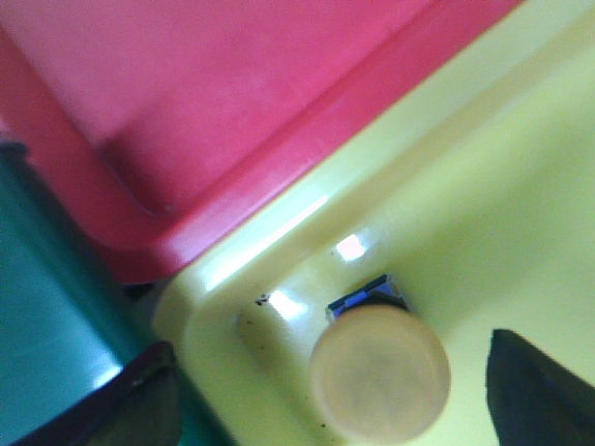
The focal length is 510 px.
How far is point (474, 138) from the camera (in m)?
0.200
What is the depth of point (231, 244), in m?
0.185
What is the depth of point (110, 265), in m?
0.187
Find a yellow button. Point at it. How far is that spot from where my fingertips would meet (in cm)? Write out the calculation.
Where the fingertips would meet: pixel (341, 376), depth: about 11.7 cm
Yellow button: pixel (380, 375), depth: about 13.7 cm
Ahead = object depth - fingertip depth = 13.7 - 11.7 = 2.0 cm
Right of the fingertips: about 1.1 cm
Down from the fingertips: about 0.5 cm
Straight-line distance = sqrt(ahead^2 + right^2 + down^2) = sqrt(2.0^2 + 1.1^2 + 0.5^2) = 2.3 cm
